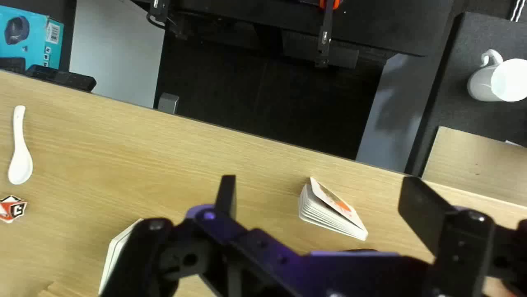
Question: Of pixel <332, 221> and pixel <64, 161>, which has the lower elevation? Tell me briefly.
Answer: Of pixel <332, 221> and pixel <64, 161>, pixel <64, 161> is lower.

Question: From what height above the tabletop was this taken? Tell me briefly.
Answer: The lens's height over the tabletop is 0.502 meters.

